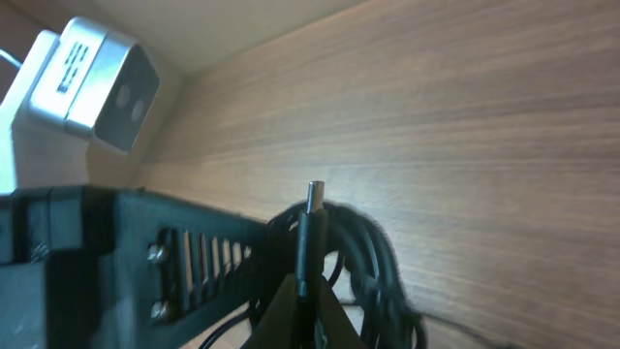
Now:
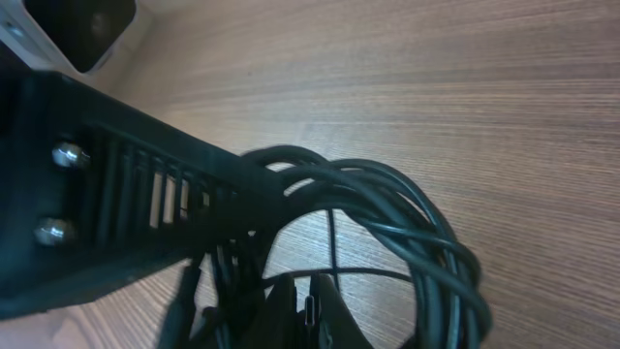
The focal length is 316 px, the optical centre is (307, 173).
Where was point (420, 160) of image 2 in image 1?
[443, 198]
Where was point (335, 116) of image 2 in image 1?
[357, 160]
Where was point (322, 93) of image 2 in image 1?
[342, 138]
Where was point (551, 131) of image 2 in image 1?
[571, 163]
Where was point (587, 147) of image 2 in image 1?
[610, 178]
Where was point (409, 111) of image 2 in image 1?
[427, 150]
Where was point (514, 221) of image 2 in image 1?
[544, 256]
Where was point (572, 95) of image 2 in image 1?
[587, 126]
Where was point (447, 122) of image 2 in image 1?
[465, 160]
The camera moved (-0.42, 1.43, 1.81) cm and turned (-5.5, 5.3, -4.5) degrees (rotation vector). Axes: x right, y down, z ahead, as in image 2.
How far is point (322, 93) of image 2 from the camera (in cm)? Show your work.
Match in image 1: (342, 138)
Lens distortion: small
Corrected for the turn = (342, 138) rotated by (5.5, -5.3, 4.5) degrees = (317, 109)
Shift in y = 109 − 93 = 16 px
Pixels from centre = 109 − 173 = -64 px
Depth = (focal length × move down − pixels from centre × move ahead) / shift = (316 × 1.43 − (-64) × 1.81) / 16 = (451.88 − (-115.84)) / 16 = 567.72 / 16 = 35.5 cm
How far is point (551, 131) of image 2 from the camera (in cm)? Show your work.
Match in image 1: (571, 163)
Lens distortion: small
Corrected for the turn = (571, 163) rotated by (5.5, -5.3, 4.5) degrees = (527, 153)
Shift in x = 527 − 551 = -24 px
Pixels from centre = 527 − 307 = 220 px
Depth = (focal length × move right − pixels from centre × move ahead) / shift = (316 × (-0.42) − 220 × 1.81) / (-24) = (-132.72 − 398.2) / (-24) = -530.92 / (-24) = 22.1 cm
